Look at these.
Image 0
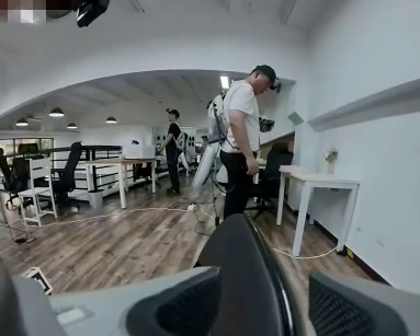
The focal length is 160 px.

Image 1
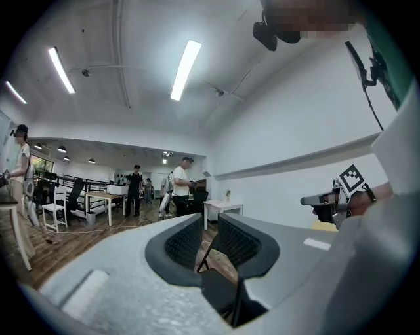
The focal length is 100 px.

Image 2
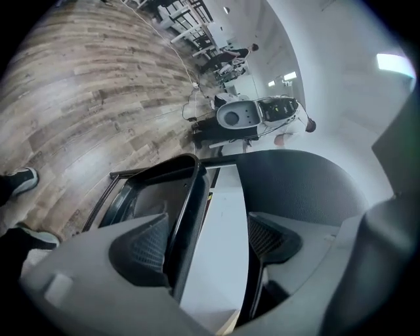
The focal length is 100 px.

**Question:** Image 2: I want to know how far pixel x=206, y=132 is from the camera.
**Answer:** It's about 4.9 feet away.

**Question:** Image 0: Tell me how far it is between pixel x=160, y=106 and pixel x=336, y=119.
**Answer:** Looks like 20.2 feet.

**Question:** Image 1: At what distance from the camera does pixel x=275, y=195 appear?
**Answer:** It's roughly 4.8 feet from the lens.

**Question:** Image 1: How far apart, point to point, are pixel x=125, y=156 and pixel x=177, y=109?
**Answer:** It's about 16.5 feet.

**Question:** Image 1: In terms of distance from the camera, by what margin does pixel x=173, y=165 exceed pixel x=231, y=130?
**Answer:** Pixel x=173, y=165 is farther by 12.3 feet.

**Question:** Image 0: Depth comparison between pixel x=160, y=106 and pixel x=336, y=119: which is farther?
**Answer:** Pixel x=160, y=106, it's more distant.

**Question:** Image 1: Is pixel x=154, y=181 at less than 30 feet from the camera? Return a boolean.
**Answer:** True

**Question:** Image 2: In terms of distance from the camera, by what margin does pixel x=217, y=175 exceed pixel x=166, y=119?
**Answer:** By about 3.3 feet.

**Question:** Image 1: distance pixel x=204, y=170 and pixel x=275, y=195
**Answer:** Just about 7.7 feet.

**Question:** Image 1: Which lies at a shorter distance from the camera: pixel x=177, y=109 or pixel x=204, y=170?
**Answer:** It's pixel x=177, y=109.

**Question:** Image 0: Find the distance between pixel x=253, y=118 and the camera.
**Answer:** I'd estimate 4.5 feet.

